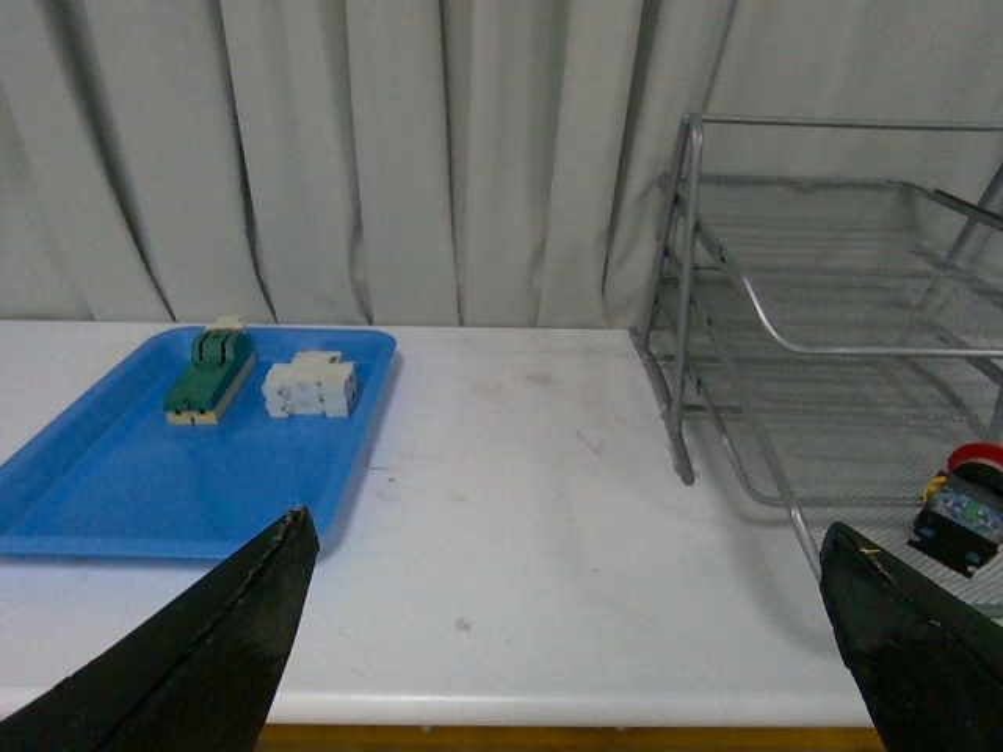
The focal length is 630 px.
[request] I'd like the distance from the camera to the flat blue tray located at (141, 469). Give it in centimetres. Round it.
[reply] Roughly 52cm
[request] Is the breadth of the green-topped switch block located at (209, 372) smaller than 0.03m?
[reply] No
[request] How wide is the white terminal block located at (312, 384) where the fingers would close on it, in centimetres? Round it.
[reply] Roughly 8cm
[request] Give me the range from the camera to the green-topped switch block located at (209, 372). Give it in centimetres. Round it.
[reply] Roughly 60cm
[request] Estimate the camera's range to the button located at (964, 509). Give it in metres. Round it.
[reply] Roughly 0.33m
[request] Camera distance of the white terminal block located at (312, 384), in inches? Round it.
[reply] Roughly 23in
